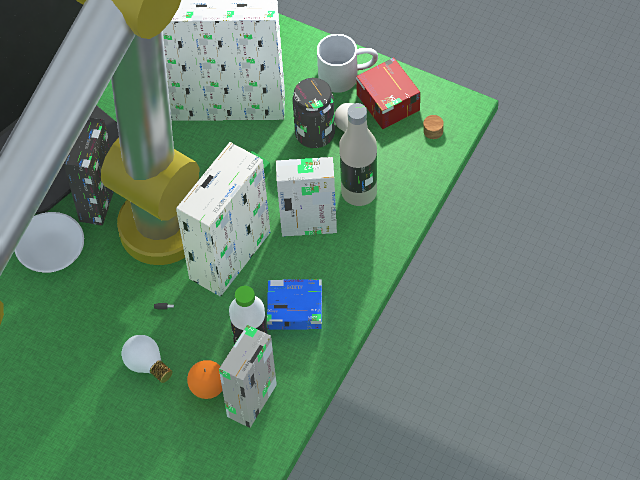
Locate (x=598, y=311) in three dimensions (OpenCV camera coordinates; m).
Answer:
(0.601, 0.154, 4.000)

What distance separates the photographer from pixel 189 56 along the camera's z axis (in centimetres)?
301.7

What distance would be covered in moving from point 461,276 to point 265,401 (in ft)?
4.084

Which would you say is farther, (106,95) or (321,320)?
(106,95)

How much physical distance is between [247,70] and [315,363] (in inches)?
19.77

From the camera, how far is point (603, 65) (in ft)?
14.229

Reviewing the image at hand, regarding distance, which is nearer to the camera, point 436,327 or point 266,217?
point 266,217

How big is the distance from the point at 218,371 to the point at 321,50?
631mm

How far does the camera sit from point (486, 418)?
152.67 inches

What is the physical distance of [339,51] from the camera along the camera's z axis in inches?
126.05

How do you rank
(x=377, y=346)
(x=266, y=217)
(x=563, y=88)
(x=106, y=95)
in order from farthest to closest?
1. (x=563, y=88)
2. (x=377, y=346)
3. (x=106, y=95)
4. (x=266, y=217)

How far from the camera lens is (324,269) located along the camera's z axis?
301.4 cm

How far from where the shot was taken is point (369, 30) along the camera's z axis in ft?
14.476

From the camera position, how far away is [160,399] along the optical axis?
2.902 metres

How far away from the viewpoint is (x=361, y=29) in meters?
4.415

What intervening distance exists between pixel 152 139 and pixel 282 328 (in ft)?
1.280

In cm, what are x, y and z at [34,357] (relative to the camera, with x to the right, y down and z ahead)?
(-45.4, 18.7, 294.8)
